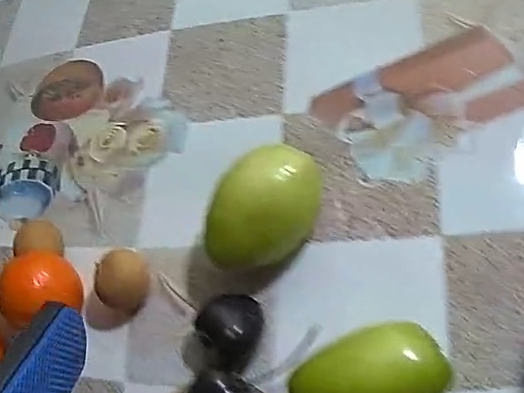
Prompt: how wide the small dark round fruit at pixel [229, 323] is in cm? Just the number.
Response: 2.5

